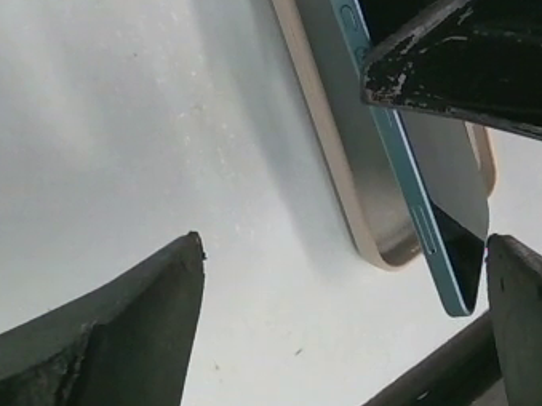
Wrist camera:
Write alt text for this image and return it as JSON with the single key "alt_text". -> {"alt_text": "Close-up of worn dark gripper fingers around a slim device resting in a shallow open case on a light surface."}
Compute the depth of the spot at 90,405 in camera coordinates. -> 3.6in.
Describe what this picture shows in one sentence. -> Dark gripper fingers surround a slim phone-like device tilted in a shallow tan-rimmed tray or case on a pale, slightly speckled surface.
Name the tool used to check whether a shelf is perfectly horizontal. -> A spirit level
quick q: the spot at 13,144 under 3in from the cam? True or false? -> False.
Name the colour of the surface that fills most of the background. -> White or pale grey
